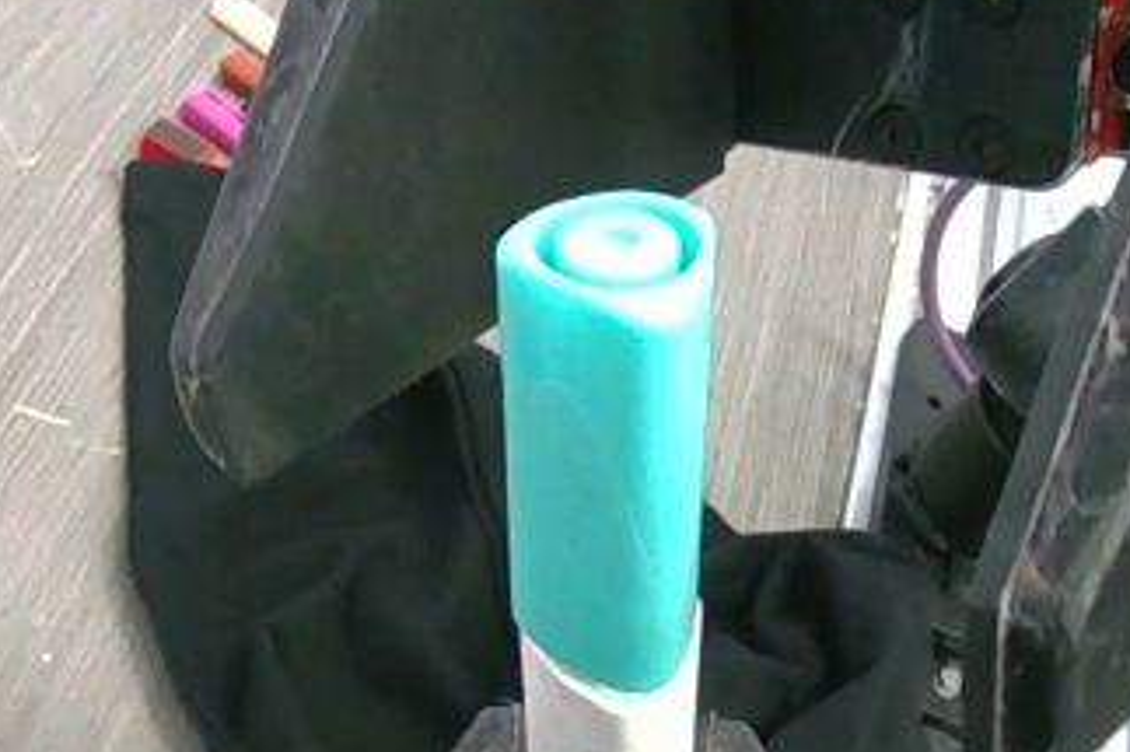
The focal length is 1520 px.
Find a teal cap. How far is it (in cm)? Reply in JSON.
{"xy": [603, 260], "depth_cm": 8.0}
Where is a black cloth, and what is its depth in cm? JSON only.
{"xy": [316, 575], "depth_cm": 45.7}
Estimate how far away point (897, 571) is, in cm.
47.3
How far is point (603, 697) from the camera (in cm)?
10.2
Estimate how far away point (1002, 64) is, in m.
0.15
